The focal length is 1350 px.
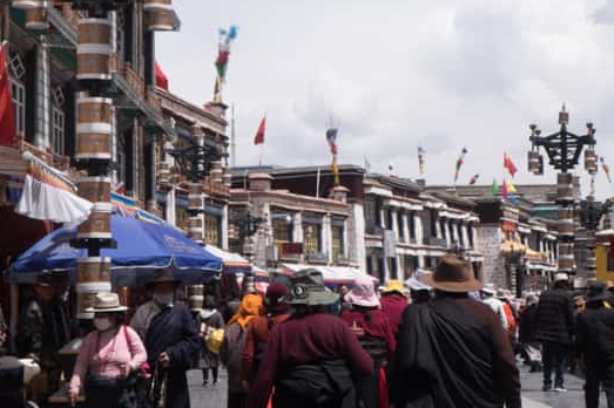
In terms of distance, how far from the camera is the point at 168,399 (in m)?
12.8

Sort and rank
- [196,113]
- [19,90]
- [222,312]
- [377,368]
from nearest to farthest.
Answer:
[377,368] → [19,90] → [222,312] → [196,113]

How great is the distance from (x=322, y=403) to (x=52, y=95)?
22828 mm

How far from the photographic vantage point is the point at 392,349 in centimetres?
1252

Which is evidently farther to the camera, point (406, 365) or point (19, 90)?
point (19, 90)

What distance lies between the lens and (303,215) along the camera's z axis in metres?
78.3

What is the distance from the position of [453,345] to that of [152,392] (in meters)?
6.17

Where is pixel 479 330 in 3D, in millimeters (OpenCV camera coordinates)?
(950, 695, 7372)

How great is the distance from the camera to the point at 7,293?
24.6 metres

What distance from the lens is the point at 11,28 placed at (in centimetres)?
2451

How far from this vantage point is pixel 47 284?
16152 mm

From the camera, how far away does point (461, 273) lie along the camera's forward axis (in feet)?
24.7

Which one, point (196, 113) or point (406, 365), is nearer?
point (406, 365)

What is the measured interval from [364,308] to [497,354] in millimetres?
4763

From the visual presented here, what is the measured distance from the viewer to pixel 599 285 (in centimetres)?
1890

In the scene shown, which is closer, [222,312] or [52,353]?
[52,353]

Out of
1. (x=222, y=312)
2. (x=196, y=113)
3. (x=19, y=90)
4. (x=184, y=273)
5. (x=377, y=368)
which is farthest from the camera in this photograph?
(x=196, y=113)

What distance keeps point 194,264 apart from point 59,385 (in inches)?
98.1

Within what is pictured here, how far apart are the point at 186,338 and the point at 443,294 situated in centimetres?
585

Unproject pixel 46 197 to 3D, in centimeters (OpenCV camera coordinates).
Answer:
(-293, -7, 1547)

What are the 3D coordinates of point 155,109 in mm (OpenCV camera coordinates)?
(-4614, -2894, 41743)

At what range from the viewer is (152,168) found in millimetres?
42861

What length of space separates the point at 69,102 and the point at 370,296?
19.9 meters
